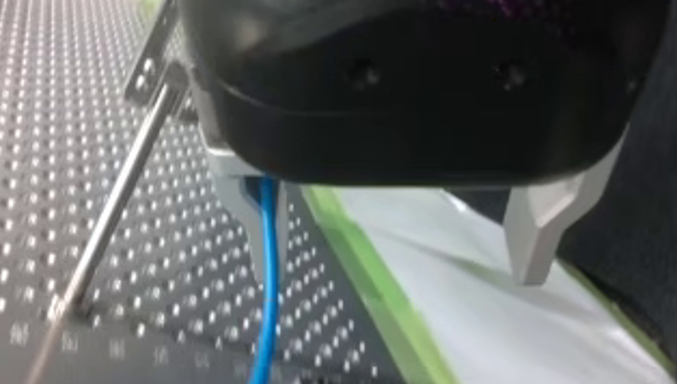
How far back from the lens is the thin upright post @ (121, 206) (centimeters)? 28.0 cm.
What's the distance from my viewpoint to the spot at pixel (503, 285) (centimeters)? 65.0 cm.
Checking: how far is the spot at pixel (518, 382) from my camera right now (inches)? 18.3 in.
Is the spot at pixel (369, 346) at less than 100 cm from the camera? Yes.
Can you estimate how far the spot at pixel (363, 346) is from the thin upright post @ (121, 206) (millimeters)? 179 mm.
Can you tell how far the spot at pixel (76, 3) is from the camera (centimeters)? 69.3 cm.
